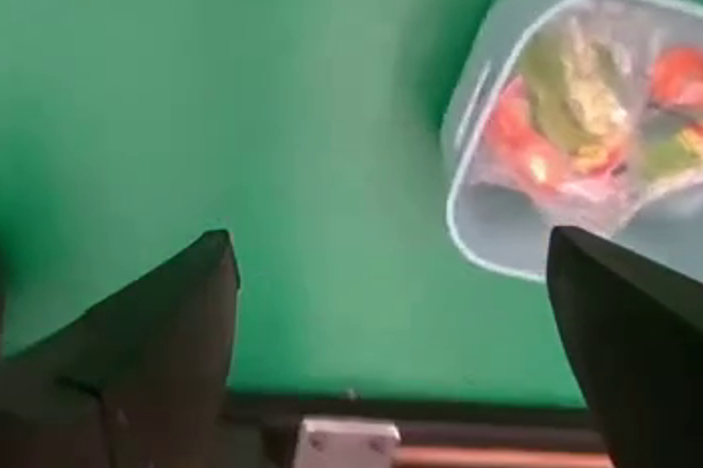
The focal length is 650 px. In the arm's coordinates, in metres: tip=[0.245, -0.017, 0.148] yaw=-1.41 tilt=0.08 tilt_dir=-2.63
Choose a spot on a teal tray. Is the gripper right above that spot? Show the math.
Teal tray: pixel (691, 161)
Going straight down, the gripper lands at: (345, 36)
Offset right in the image ~ 0.132 m
Offset up in the image ~ -0.041 m
Image right, in the arm's axes = (cos(yaw), sin(yaw)) = (cos(-1.41), sin(-1.41)) = (0.160, -0.987)
Image up, in the arm's axes = (-sin(yaw), cos(yaw)) = (0.987, 0.160)
Move = offset right * image right + offset up * image up = 0.132 * (0.160, -0.987) + (-0.041) * (0.987, 0.160) = (-0.019, -0.137) m
New position = tip + move = (0.245, -0.017) + (-0.019, -0.137) = (0.226, -0.154) m
Length of the move = sqrt((-0.019)**2 + (-0.137)**2) = 0.138 m
Lined up (within 0.02 m)? 0.138 >= 0.02, so no
